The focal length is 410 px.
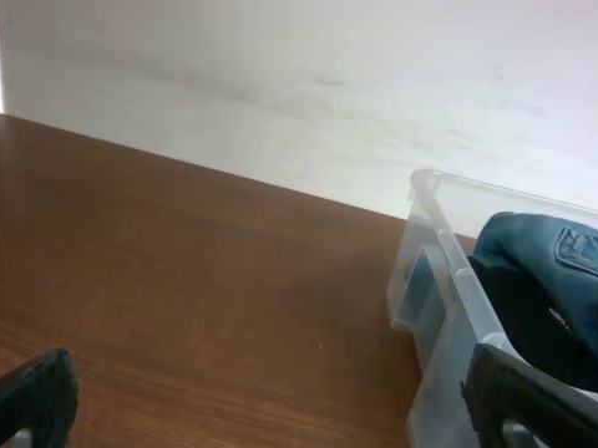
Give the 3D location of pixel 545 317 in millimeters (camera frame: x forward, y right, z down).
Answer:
(290, 171, 66)

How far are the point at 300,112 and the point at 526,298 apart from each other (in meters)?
0.397

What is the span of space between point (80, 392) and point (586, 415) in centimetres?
28.8

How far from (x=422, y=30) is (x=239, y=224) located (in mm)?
343

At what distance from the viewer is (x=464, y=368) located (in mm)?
230

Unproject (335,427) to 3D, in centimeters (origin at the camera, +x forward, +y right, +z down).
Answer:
(28.8, 2.6, 14.5)

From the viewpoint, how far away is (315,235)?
528mm

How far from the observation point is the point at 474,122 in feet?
1.864

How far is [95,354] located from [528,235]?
1.130ft

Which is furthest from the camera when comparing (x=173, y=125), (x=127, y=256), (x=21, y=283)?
(x=173, y=125)

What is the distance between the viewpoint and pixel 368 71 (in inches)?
21.96

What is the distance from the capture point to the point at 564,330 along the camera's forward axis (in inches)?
11.00

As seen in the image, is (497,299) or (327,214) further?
(327,214)

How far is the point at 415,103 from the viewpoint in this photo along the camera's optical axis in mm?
568

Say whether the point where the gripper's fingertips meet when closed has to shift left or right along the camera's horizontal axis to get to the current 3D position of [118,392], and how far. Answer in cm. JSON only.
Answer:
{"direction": "left", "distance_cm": 11.7}

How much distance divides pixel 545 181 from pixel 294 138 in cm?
36.1

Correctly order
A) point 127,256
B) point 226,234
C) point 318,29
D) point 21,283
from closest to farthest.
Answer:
1. point 21,283
2. point 127,256
3. point 226,234
4. point 318,29

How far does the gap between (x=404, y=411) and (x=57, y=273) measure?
0.320 metres

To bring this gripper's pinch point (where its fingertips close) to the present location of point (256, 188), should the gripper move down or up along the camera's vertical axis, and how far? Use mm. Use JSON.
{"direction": "up", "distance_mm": 88}

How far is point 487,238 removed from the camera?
1.240ft

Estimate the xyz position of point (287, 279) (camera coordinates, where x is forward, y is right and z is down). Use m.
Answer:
(0.431, -0.013, 0.059)

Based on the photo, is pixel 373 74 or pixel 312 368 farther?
pixel 373 74

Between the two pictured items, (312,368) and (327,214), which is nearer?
(312,368)

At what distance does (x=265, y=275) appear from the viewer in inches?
16.78

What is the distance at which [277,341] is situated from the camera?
0.347 m

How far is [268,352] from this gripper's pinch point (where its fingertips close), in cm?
25.1

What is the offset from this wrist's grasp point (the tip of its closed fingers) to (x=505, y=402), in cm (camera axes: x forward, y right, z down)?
(-1.2, 4.8, 0.2)
